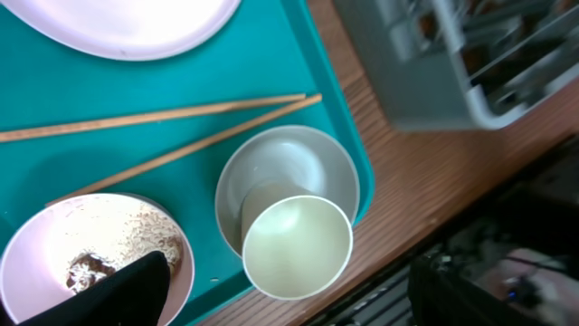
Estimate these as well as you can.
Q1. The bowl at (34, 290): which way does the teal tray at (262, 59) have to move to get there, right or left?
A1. Left

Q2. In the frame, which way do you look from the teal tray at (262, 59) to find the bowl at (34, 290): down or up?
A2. Down

